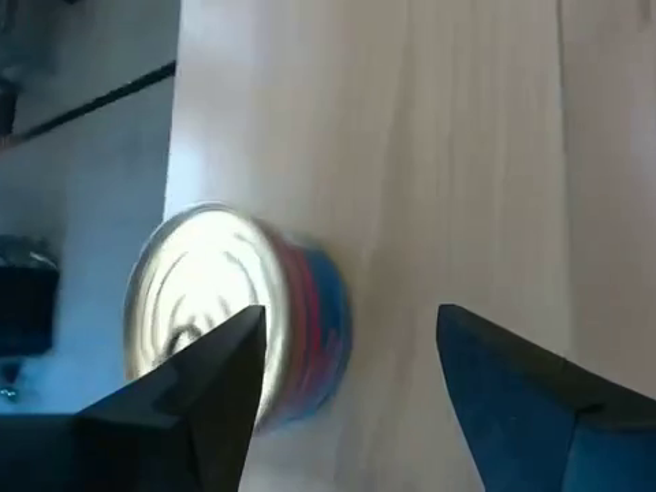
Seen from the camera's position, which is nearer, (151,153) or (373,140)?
(373,140)

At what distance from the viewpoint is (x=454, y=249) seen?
0.146m

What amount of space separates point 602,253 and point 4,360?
284.0 cm

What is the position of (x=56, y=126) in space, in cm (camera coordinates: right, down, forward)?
(-170.2, -75.0, 272.0)

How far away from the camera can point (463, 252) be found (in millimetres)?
144

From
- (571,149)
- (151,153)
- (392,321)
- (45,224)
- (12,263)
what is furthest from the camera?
(45,224)

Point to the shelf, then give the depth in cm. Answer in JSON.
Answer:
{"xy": [465, 164], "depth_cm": 14.8}

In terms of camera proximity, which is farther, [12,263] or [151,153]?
[12,263]

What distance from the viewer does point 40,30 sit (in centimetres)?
294.4

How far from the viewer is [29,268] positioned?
2.393 metres

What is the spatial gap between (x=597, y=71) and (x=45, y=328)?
2794mm

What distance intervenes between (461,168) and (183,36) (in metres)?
0.191

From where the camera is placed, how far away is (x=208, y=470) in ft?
0.213

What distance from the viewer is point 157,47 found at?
7.162 ft

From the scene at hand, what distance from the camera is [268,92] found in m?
0.207

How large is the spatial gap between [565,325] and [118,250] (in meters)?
2.291

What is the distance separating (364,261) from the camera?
0.542ft

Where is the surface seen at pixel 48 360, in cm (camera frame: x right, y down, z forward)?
(-156.0, 63.7, 240.7)
